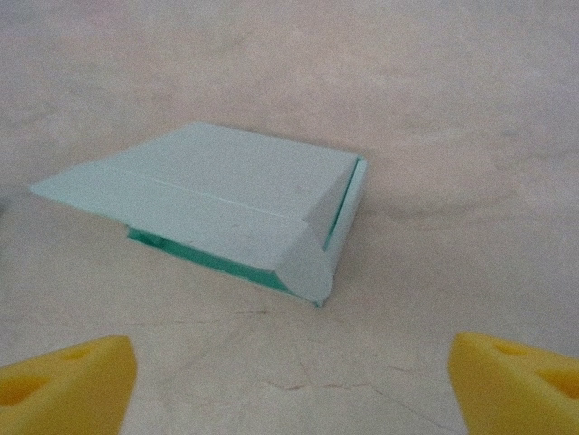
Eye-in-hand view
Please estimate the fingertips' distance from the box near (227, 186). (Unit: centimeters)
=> 12 cm
